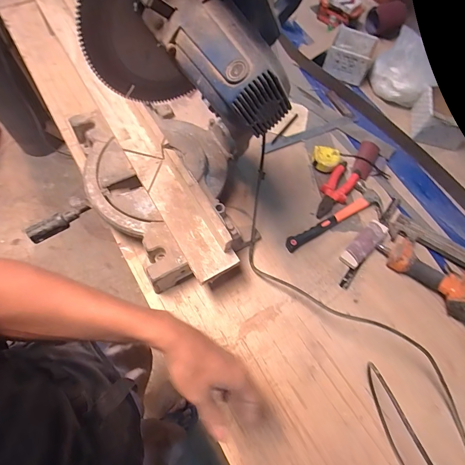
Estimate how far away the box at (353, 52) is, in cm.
96.3
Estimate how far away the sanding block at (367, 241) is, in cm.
70.9
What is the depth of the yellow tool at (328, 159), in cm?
80.7
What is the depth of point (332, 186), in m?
0.757
